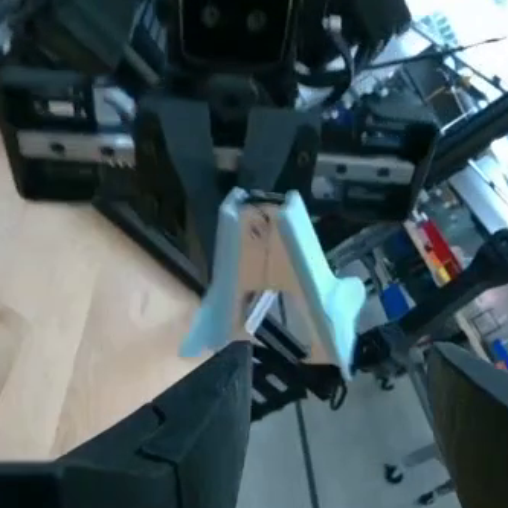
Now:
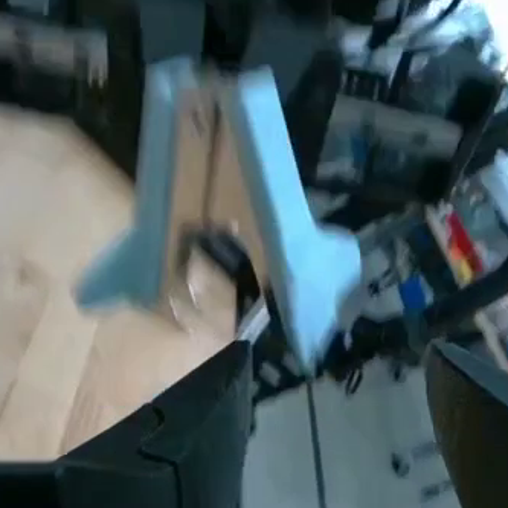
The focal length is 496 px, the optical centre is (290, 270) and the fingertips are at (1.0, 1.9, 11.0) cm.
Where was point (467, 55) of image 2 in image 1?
[410, 99]
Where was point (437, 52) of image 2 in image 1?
[385, 90]
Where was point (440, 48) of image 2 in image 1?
[381, 81]
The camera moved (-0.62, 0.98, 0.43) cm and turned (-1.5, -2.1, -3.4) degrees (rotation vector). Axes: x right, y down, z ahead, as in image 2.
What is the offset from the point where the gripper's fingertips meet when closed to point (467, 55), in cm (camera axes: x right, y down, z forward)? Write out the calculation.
In image 1: (410, 99)
Lens distortion: small
With the camera's turn undone = (410, 99) rotated by (1.5, 2.1, 3.4) degrees = (441, 91)
Shift in y = 91 - 55 = 36 px
Pixels from centre = 91 - 270 = -179 px
Depth = (focal length * move down - pixels from centre * move ahead) / shift = (496 * 0.98 - (-179) * 0.43) / 36 = (486.08 - (-76.97)) / 36 = 563.05 / 36 = 15.6 cm
Right of the camera = (x - centre x) * depth / focal length = (467 - 290) * 15.6 / 496 = 5.6 cm
Down from the camera = (y - centre y) * depth / focal length = (55 - 270) * 15.6 / 496 = -6.8 cm
Offset = (right, down, depth) - fingertips = (5.6, -6.8, 15.6) - (1.0, 1.9, 11.0) = (4.6, -8.7, 4.6) cm
Between the fingers? no
